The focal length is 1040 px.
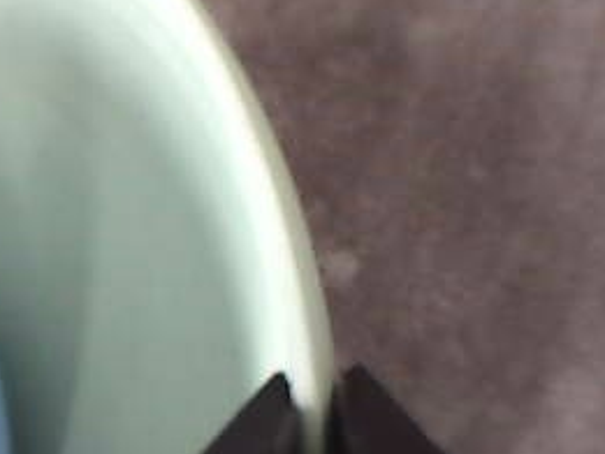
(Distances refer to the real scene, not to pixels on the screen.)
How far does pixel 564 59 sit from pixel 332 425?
11.2 centimetres

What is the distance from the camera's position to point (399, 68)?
8.62 inches

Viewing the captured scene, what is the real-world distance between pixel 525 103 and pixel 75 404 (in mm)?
102

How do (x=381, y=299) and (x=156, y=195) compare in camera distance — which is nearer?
(x=156, y=195)

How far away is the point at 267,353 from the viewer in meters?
0.136

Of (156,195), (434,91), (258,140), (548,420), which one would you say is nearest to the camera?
(258,140)

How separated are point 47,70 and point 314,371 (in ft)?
0.249

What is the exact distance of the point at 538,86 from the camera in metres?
0.202

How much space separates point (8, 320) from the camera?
0.559 feet

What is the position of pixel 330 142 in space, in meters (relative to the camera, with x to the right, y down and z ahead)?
(0.006, -0.018, 0.223)

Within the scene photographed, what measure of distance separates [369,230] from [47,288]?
0.235 ft

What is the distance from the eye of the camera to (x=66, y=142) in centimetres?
16.4

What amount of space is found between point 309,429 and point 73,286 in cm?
6.3

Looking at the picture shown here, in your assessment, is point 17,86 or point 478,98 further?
point 478,98

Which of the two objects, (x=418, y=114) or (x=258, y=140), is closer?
(x=258, y=140)

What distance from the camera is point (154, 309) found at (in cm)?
15.2

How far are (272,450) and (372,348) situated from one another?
106 mm

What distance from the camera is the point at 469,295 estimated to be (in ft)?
0.655

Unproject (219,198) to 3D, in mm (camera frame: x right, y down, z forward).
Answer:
(-11, -4, 142)

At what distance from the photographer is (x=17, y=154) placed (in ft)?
0.561

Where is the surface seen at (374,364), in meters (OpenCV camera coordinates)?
(0.014, 0.027, 0.205)

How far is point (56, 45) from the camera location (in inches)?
6.33

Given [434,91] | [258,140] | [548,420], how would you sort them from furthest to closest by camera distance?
[434,91] → [548,420] → [258,140]
